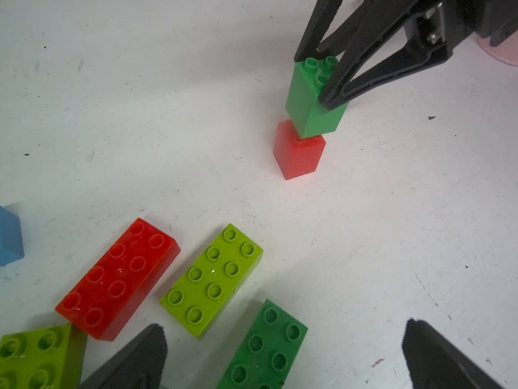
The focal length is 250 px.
Lining the jaws up with the red square brick requires a translation of 0.8 centimetres to the right and 2.5 centimetres up.
